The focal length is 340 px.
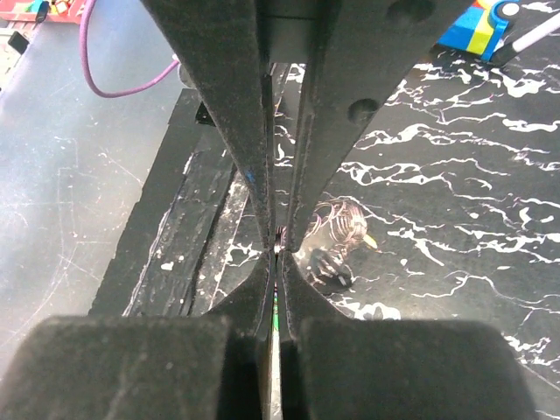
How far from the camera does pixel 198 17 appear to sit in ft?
0.211

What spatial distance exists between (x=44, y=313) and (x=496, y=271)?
539mm

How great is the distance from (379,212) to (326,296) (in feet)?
0.366

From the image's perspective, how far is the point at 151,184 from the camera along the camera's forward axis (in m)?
0.473

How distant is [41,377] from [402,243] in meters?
0.375

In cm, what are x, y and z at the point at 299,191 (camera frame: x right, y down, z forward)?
(0.7, -0.8, 11.9)

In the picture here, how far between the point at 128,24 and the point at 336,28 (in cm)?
67.8

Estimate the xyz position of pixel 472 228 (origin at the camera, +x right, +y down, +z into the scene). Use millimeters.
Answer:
(203, 16, 361)

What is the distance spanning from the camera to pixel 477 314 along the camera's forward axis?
333mm

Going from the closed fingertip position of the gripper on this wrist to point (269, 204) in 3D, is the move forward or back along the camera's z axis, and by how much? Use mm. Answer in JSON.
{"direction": "back", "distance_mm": 22}

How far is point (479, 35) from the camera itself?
0.394 m

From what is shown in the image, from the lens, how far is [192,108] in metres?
0.502

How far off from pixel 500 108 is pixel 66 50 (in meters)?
0.708

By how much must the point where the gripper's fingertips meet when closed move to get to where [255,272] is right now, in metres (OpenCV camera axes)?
(-0.007, 0.000, -0.034)

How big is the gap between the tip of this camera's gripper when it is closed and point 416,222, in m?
0.272

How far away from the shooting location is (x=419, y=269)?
359mm

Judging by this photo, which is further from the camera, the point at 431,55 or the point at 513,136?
the point at 431,55

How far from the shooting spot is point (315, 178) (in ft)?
0.369

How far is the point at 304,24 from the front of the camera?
93mm

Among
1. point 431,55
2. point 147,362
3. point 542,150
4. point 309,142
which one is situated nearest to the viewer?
point 147,362

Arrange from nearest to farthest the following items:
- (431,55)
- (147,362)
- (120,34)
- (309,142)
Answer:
(147,362) < (309,142) < (431,55) < (120,34)

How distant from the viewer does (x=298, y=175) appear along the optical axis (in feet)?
0.369

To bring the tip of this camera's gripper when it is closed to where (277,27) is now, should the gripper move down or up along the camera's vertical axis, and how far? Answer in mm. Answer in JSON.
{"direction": "up", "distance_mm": 72}

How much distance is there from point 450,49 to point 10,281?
2.200 feet

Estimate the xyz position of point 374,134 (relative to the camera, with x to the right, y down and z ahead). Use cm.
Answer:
(11.6, -9.8, 42.4)

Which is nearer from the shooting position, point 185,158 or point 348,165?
point 348,165

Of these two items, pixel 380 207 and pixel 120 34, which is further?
pixel 120 34
